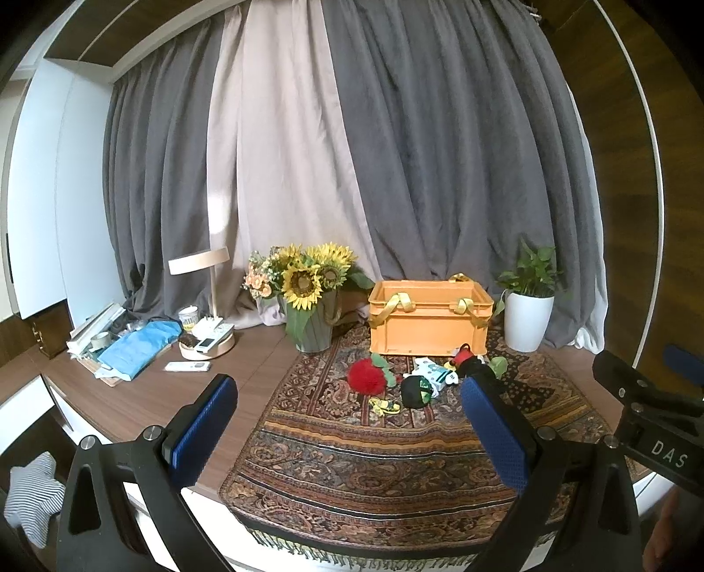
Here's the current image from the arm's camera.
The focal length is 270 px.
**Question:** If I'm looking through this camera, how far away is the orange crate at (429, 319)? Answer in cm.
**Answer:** The estimated depth of the orange crate at (429, 319) from the camera is 60.7 cm.

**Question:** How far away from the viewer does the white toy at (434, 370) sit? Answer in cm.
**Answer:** Measured from the camera, the white toy at (434, 370) is 53.1 cm away.

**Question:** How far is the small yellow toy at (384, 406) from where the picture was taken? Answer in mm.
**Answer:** The small yellow toy at (384, 406) appears at a camera distance of 458 mm.

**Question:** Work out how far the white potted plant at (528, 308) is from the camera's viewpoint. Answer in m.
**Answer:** Measured from the camera, the white potted plant at (528, 308) is 0.552 m away.

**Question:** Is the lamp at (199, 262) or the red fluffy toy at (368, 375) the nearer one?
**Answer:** Between the red fluffy toy at (368, 375) and the lamp at (199, 262), the nearer to the camera turns out to be the red fluffy toy.

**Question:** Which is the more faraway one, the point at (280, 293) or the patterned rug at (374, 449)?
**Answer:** Depth comparison of the point at (280, 293) and the patterned rug at (374, 449): the farther is the point at (280, 293).

